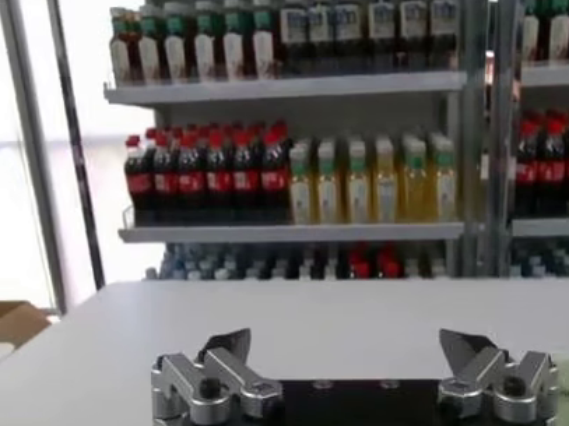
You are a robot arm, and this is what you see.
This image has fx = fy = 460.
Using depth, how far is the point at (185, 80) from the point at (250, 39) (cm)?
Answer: About 19.2 cm.
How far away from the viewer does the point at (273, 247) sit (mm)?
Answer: Approximately 1440 mm.
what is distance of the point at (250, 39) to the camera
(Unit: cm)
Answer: The camera is 113.4 cm from the point at (250, 39).
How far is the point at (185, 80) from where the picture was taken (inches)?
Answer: Approximately 46.0 in.
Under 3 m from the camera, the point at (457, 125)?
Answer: yes
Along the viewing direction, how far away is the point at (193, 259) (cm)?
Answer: It's 143.4 cm away.
